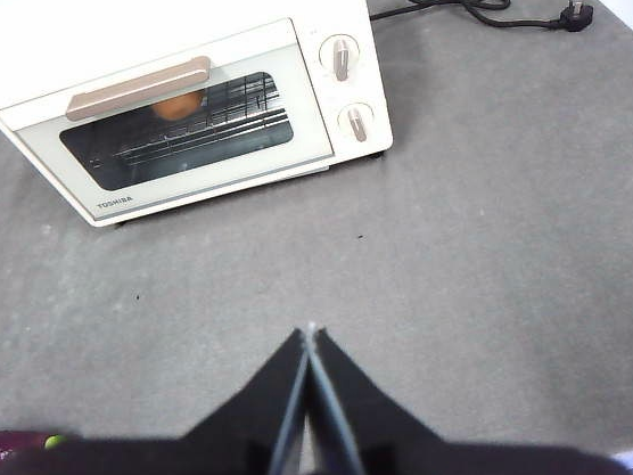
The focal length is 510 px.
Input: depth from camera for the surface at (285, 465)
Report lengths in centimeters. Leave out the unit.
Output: 9.0
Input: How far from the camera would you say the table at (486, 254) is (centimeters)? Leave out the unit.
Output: 47.6
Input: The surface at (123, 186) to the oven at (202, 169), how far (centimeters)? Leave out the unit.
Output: 8.9
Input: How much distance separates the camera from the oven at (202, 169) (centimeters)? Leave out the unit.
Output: 55.6
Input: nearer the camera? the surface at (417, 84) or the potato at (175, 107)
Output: potato at (175, 107)
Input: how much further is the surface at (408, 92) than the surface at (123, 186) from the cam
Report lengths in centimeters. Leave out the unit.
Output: 8.6
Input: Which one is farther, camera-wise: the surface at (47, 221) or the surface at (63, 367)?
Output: surface at (47, 221)
